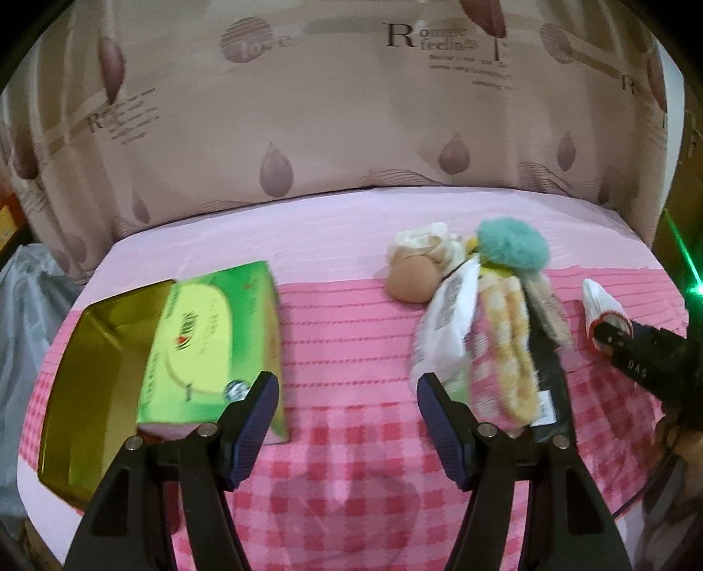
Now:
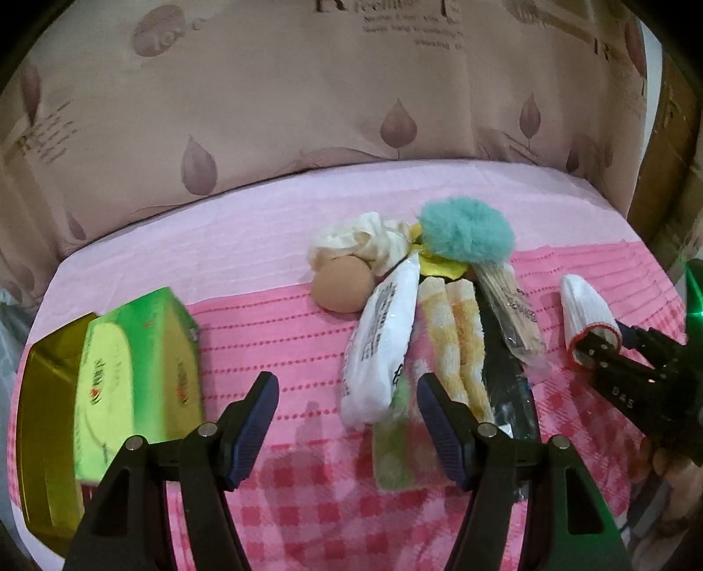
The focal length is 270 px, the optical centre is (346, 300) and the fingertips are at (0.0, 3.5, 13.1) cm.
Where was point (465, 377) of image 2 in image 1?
[515, 346]
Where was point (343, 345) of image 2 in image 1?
[412, 327]
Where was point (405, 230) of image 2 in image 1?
[463, 243]
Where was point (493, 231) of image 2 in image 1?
[534, 244]
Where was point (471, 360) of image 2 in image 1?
[519, 334]
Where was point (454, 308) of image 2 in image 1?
[506, 296]
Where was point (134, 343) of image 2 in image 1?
[233, 300]
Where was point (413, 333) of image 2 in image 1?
[475, 313]
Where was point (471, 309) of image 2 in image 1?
[518, 297]
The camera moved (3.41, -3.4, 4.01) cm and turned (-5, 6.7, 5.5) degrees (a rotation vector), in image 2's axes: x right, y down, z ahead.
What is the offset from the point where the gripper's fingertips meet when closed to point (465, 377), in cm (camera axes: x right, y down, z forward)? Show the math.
In image 1: (515, 346)
Lens distortion: large, but it has little effect on this depth
With the camera's turn undone = (515, 346) rotated by (5, -6.7, -5.5) degrees = (475, 306)
Parallax in y = 306 - 377 = -71 px
Pixels from centre = 306 - 300 = 6 px
Depth = (focal length * move down - pixels from centre * move ahead) / parallax = (270 * (-3.4) - 6 * 4.01) / (-71) = (-918 - 24.06) / (-71) = -942.06 / (-71) = 13.3 cm
Right of the camera ≈ 6.5 cm
Down from the camera ≈ 4.2 cm
From the fingertips = (right, down, depth) - fingertips = (6.5, 4.2, 13.3) - (0.0, 3.5, 13.1) = (6.5, 0.7, 0.2) cm
Between the fingers? no
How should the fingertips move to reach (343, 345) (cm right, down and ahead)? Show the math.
In image 1: (412, 327)
Lens distortion: small
With the camera's turn undone = (412, 327) rotated by (5, -6.7, -5.5) degrees = (380, 298)
Parallax in y = 298 - 345 = -47 px
Pixels from centre = 298 - 300 = -2 px
Depth = (focal length * move down - pixels from centre * move ahead) / parallax = (270 * (-3.4) - (-2) * 4.01) / (-47) = (-918 - (-8.02)) / (-47) = -909.98 / (-47) = 19.4 cm
Right of the camera = (x - centre x) * depth / focal length = (343 - 346) * 19.4 / 270 = -0.2 cm
Down from the camera = (y - centre y) * depth / focal length = (345 - 300) * 19.4 / 270 = 3.2 cm
From the fingertips = (right, down, depth) - fingertips = (-0.2, 3.2, 19.4) - (0.0, 3.5, 13.1) = (-0.2, -0.3, 6.3) cm
Between the fingers? no
